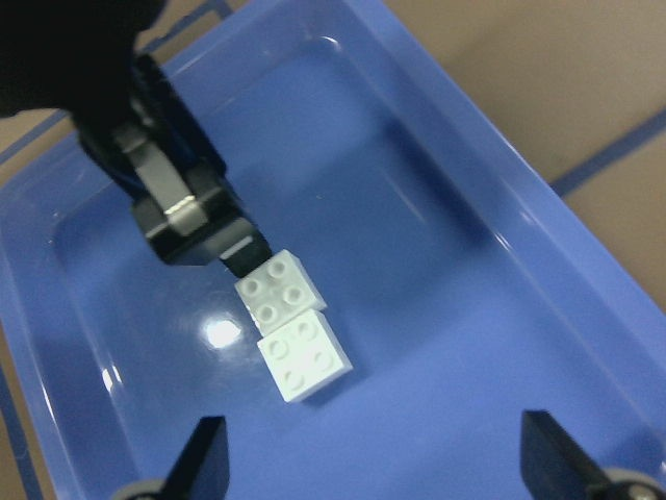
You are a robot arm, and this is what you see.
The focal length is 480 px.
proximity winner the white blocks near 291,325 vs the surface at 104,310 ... the white blocks near 291,325
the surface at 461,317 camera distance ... 22.8 centimeters
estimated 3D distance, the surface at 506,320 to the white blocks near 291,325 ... 9.9 centimeters
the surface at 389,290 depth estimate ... 24.1 centimeters
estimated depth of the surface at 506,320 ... 22.3 centimeters
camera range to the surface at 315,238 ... 25.9 centimeters
